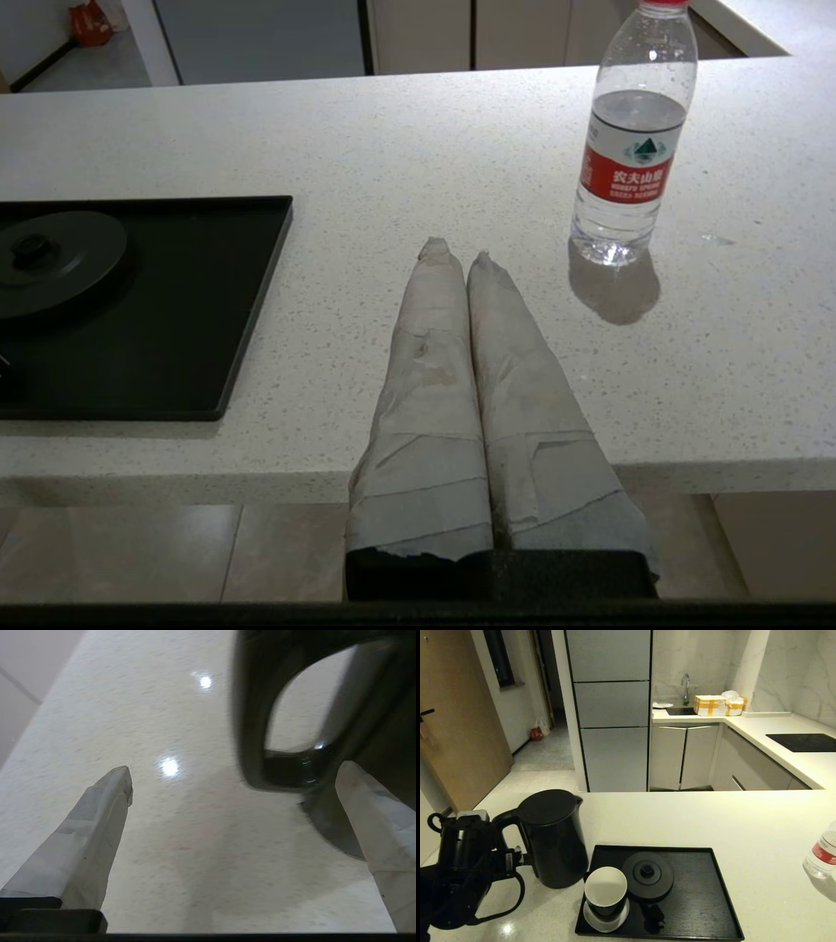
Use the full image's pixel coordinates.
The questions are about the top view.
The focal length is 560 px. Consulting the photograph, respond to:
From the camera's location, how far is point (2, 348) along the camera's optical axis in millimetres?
402

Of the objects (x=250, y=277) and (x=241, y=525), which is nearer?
(x=250, y=277)

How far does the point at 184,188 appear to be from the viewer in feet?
1.819

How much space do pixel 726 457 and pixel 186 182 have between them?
20.54 inches

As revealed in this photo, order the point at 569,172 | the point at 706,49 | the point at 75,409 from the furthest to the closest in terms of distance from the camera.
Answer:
the point at 706,49 → the point at 569,172 → the point at 75,409

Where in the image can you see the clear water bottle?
(632, 139)

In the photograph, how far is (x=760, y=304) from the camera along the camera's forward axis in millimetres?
391

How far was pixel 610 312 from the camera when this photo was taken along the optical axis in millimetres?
394

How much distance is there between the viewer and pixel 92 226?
0.488 m

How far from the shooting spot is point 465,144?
1.905 feet

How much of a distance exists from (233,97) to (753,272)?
2.022ft

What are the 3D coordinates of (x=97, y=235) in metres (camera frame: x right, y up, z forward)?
(-0.274, 0.066, 0.477)

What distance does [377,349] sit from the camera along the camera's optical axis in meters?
0.383

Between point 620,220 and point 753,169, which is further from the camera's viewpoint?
point 753,169

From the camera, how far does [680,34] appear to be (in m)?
0.330

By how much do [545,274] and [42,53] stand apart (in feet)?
11.224

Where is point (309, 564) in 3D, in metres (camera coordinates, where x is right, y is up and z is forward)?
(-0.205, -0.480, 1.062)

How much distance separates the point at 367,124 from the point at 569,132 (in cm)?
21.9
